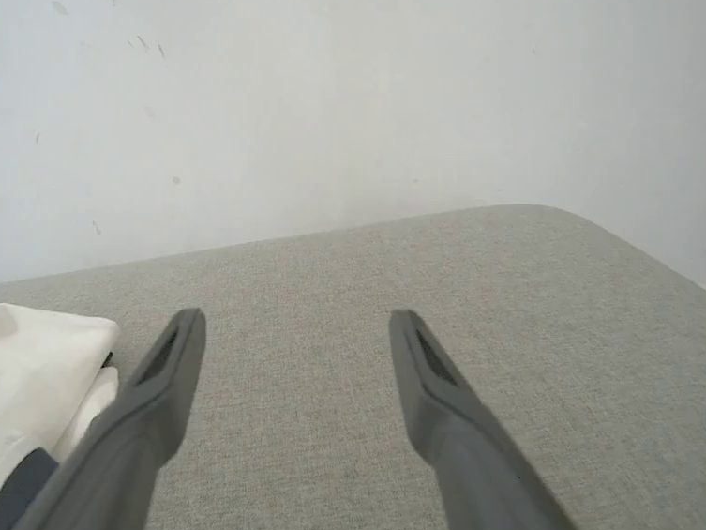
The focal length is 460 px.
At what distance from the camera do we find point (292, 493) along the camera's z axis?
222 mm

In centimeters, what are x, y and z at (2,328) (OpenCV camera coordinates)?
(-20.9, 3.8, 25.2)

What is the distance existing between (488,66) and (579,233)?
24.2 centimetres

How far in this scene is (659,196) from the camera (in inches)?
27.49

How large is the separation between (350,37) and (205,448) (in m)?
0.46

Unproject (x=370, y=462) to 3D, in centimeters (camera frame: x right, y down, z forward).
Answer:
(0.9, 10.0, 23.6)

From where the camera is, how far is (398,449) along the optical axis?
24.1cm

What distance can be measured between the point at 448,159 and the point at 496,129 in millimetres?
68

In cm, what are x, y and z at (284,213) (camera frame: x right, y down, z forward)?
(-9.1, -6.8, 60.6)

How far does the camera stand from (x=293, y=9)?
49.2cm

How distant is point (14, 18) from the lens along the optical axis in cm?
43.8

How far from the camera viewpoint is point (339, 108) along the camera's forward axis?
0.55 meters

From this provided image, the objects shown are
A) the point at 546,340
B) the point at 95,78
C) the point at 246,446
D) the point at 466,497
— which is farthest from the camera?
the point at 95,78

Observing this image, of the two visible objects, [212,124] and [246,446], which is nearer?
[246,446]

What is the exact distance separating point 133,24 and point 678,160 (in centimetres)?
72.0

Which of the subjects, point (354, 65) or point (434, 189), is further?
point (434, 189)

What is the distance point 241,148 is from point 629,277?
0.42 metres

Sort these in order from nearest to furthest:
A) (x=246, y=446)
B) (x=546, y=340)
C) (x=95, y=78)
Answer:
(x=246, y=446)
(x=546, y=340)
(x=95, y=78)

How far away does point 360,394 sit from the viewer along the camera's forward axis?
0.27 metres

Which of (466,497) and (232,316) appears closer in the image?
(466,497)

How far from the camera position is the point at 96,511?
0.199ft

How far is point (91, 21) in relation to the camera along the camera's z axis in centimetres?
45.6

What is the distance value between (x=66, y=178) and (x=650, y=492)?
24.23 inches
